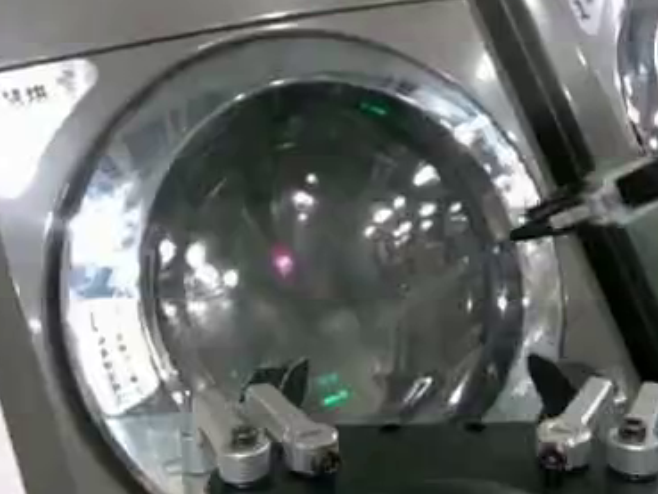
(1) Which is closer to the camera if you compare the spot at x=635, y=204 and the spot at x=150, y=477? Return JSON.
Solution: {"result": "spot at x=635, y=204"}
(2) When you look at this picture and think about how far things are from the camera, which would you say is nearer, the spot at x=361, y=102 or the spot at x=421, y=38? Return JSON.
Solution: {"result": "spot at x=361, y=102"}
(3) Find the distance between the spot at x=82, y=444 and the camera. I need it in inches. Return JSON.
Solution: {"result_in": 23.2}
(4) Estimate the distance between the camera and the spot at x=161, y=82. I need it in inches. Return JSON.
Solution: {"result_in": 25.7}
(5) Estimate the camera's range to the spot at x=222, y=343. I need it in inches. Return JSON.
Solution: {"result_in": 26.2}
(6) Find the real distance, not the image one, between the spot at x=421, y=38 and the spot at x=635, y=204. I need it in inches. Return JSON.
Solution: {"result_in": 19.6}
